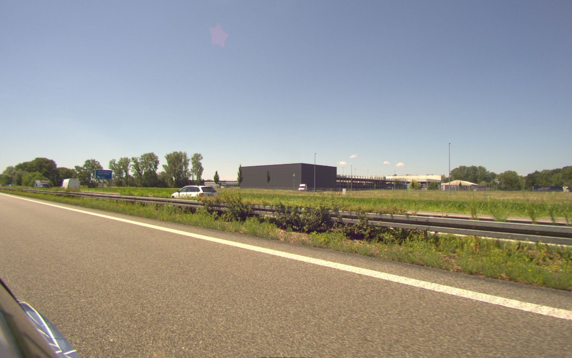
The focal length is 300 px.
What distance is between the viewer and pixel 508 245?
6297mm

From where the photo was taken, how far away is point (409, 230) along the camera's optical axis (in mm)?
7280

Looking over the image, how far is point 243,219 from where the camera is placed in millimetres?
10945

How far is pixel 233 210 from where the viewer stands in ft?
35.5

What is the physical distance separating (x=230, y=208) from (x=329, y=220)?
4.06 m

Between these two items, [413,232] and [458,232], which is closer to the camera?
[458,232]

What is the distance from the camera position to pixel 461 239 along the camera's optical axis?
22.8 ft

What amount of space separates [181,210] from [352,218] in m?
9.10

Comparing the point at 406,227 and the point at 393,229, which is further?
the point at 393,229

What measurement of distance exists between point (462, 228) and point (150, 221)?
10.4 m

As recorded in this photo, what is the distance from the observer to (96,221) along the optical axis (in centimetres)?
1195

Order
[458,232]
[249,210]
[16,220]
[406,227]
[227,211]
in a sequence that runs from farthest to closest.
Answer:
[16,220], [227,211], [249,210], [406,227], [458,232]

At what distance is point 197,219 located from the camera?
37.2ft

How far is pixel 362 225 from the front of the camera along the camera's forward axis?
771 cm

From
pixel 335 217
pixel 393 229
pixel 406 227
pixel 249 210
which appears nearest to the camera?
pixel 406 227

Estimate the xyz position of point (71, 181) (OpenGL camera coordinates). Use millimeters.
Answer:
(-39921, -621, -56513)

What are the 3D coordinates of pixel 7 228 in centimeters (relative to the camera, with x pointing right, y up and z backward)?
(-933, -167, -1012)

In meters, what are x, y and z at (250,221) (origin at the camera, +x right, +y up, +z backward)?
(-1.22, -1.66, -11.60)

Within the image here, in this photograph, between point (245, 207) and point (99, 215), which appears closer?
point (245, 207)

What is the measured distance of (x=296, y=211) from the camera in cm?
906

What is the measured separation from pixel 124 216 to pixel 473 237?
13450 millimetres

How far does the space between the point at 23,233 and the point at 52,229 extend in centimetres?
88

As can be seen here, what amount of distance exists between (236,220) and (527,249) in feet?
29.5
